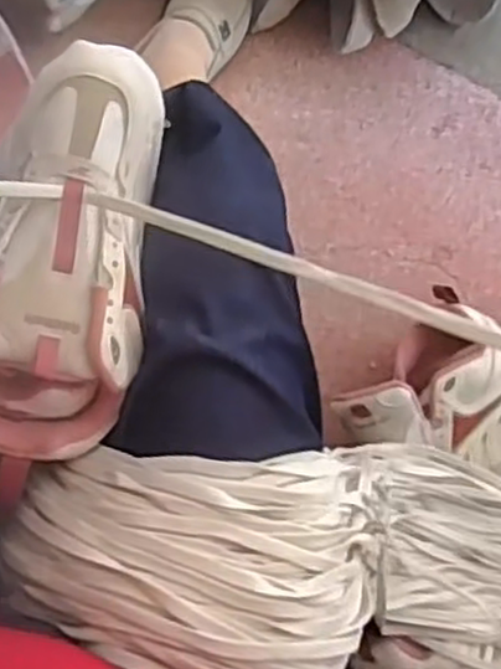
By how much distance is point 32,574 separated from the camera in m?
0.484

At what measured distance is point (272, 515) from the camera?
0.479m

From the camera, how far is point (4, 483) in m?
0.494

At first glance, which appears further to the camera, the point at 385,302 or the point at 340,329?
the point at 340,329

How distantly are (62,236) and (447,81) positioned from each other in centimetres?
66.6

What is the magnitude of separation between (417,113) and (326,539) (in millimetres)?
610

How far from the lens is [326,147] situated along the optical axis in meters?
0.963

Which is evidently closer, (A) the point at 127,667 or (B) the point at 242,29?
(A) the point at 127,667

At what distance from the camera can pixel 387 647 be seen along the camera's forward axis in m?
0.812

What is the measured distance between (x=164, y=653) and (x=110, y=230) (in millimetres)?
215

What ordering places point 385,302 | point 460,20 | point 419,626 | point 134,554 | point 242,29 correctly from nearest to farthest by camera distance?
point 385,302 → point 134,554 → point 419,626 → point 242,29 → point 460,20

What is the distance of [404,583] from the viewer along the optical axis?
2.580 ft

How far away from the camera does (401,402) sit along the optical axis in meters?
0.822

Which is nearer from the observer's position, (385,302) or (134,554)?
(385,302)

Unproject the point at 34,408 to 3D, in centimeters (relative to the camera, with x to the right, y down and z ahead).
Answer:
(-11.8, 4.0, 49.5)

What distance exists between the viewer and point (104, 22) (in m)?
0.916

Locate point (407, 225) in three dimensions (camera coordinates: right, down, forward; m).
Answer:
(0.165, -0.118, 0.982)

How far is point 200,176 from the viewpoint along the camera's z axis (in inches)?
21.31

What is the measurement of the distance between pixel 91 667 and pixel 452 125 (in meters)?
0.730

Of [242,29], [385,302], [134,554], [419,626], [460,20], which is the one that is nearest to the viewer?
[385,302]

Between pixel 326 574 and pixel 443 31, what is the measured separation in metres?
0.723

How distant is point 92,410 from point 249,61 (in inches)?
22.30

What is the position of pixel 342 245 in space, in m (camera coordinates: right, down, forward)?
(0.096, -0.095, 0.962)
